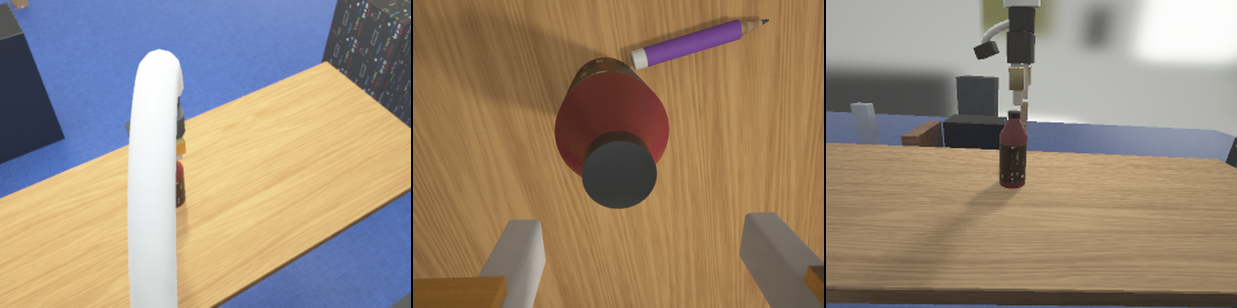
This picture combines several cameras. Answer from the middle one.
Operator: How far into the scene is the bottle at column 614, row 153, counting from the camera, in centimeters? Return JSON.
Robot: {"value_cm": 12}
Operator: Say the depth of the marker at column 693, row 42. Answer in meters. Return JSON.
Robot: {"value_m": 0.25}
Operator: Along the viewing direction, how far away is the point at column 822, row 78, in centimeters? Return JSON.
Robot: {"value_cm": 29}
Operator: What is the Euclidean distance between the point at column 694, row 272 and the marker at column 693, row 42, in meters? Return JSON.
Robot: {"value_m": 0.27}
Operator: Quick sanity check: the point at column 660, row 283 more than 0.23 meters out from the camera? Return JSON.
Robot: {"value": true}
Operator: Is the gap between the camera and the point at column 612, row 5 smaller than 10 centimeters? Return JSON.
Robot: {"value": false}
